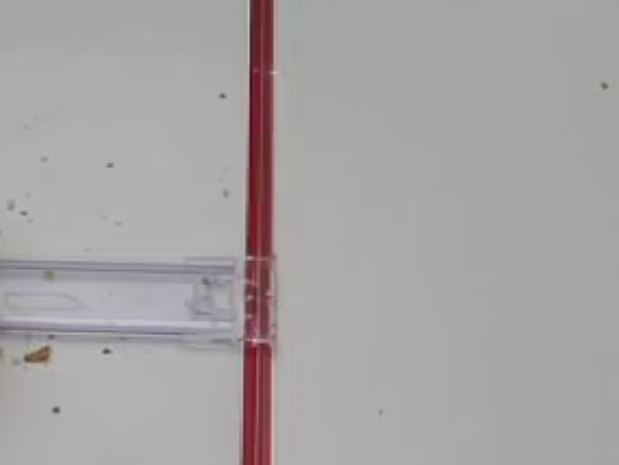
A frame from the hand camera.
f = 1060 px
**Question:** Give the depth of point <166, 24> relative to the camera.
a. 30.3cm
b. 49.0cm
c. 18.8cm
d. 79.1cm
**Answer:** b

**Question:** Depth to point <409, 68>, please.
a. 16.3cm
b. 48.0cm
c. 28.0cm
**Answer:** b

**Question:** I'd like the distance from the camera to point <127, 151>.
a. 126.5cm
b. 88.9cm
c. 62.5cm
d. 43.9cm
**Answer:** d

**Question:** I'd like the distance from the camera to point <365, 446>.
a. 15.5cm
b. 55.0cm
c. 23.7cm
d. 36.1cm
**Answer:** d

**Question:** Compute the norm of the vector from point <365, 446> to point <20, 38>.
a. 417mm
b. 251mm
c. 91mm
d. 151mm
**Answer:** b

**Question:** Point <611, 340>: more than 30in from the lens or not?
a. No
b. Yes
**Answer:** a

